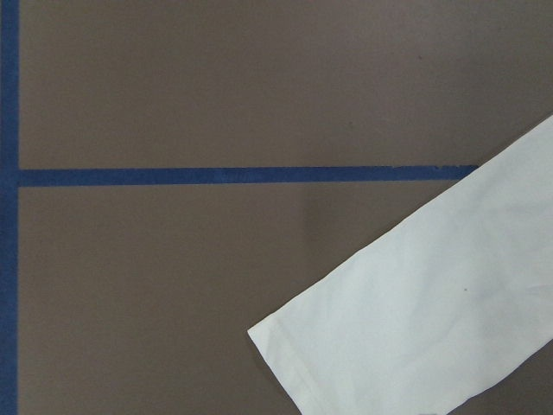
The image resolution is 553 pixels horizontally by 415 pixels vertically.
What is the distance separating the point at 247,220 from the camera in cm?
24.9

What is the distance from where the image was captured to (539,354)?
27.4cm

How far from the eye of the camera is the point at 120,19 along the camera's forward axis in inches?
9.42

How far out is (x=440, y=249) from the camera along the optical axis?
26.3 centimetres

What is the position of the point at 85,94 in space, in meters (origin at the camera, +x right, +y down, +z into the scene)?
(-0.112, -0.067, 0.235)

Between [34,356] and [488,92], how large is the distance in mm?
333

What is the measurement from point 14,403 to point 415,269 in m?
0.249

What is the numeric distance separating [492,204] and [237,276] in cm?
17.7

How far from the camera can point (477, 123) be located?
0.276 m

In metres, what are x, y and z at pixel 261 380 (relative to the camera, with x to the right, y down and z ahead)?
(-0.010, 0.105, 0.247)

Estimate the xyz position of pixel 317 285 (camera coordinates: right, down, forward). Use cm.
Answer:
(2.5, 4.7, 24.9)

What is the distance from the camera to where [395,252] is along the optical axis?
0.847 ft

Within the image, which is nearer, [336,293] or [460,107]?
[336,293]

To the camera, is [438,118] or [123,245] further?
[438,118]

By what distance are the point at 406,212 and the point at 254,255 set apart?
0.104 metres

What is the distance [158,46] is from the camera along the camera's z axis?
0.243 m

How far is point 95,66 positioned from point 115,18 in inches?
1.24

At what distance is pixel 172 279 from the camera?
0.240m

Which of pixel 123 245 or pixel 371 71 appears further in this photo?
pixel 371 71

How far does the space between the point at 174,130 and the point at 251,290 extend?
108 mm

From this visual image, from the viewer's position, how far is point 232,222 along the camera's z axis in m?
0.247
